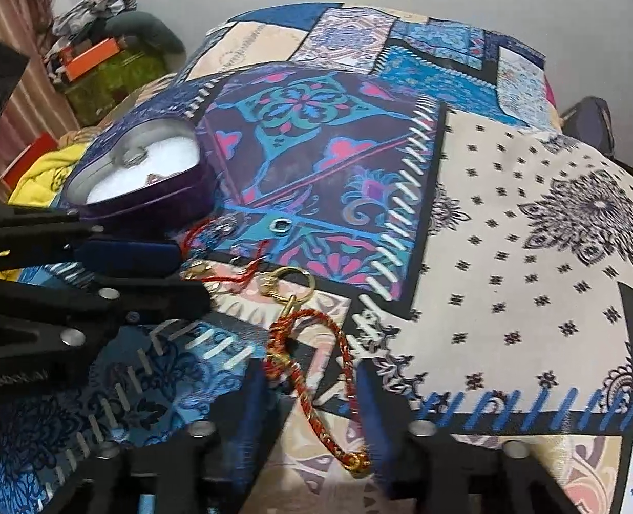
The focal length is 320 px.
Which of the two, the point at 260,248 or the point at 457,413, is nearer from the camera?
the point at 457,413

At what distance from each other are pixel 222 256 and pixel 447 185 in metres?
0.140

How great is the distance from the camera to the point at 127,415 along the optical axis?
4.06 inches

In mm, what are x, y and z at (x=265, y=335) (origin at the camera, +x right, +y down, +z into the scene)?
(-22, 33, 130)

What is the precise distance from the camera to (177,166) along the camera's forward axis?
0.589 ft

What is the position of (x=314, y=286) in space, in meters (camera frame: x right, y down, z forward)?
(-0.001, 0.014, 0.147)

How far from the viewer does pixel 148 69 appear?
53.02 inches

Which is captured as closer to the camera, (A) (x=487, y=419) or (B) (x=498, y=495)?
(B) (x=498, y=495)

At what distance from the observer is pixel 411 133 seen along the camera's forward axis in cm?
20.1

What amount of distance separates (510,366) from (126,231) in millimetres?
208

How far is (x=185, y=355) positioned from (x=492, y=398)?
123 mm

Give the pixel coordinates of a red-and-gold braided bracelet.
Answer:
(312, 409)

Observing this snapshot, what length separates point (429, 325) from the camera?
0.129 metres

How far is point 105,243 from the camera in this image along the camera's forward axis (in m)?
0.125

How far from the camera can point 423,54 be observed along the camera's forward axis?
1.649ft

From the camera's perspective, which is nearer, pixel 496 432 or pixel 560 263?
pixel 496 432

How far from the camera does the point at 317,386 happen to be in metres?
0.118

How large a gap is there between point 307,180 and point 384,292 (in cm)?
8.9

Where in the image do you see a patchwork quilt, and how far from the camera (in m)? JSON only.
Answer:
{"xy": [522, 260], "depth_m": 0.132}
